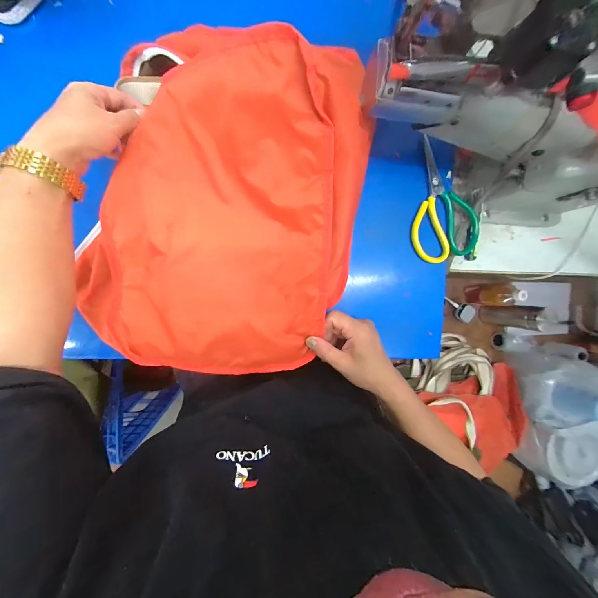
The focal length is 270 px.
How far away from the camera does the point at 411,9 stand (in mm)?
220

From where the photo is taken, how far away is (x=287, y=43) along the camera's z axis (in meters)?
0.249

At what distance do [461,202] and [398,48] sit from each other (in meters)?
0.270

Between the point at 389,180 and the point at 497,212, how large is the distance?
20.8cm

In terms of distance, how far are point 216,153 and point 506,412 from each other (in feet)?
3.681

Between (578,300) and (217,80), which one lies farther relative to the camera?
(578,300)

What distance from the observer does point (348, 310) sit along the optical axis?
442 millimetres

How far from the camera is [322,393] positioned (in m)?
0.368

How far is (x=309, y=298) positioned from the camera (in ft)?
1.221

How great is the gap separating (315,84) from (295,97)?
2.4 cm

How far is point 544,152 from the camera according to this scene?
0.334 meters

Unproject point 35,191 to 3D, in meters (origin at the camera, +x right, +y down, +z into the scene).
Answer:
(-0.248, -0.102, 0.256)

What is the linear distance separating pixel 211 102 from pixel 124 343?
32.2 centimetres

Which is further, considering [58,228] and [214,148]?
[214,148]

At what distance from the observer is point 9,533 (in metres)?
0.166

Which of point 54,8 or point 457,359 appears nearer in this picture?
point 54,8

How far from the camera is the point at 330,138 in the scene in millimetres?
295

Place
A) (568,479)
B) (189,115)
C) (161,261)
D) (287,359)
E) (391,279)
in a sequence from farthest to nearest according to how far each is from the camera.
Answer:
1. (568,479)
2. (391,279)
3. (287,359)
4. (161,261)
5. (189,115)

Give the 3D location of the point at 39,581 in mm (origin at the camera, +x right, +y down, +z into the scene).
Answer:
(-146, 159, 154)

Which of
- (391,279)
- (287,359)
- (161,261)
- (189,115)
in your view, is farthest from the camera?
(391,279)

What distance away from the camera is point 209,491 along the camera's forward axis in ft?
0.751

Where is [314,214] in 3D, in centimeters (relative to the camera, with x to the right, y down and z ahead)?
(1.9, -10.6, 34.1)

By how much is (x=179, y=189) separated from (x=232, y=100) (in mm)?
120
